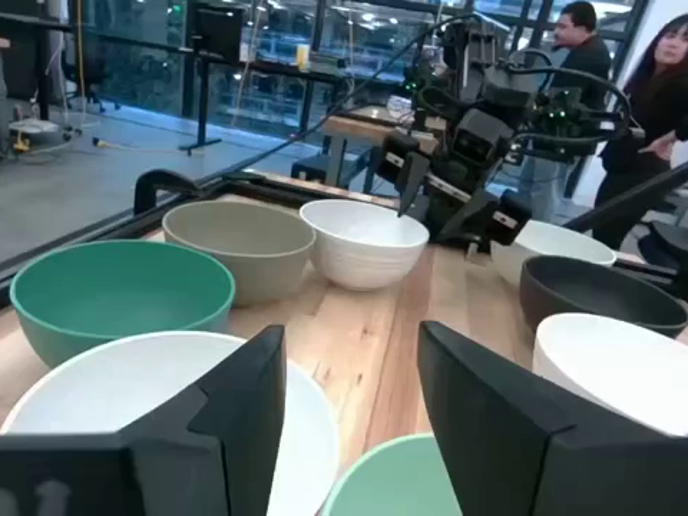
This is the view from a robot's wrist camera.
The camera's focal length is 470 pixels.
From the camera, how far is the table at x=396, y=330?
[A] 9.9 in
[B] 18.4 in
B
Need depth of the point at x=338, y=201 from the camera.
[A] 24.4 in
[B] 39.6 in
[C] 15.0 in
A
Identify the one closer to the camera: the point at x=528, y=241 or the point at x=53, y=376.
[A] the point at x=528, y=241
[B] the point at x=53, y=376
B
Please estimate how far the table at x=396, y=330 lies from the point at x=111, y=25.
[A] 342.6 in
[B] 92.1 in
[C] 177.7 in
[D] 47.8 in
C
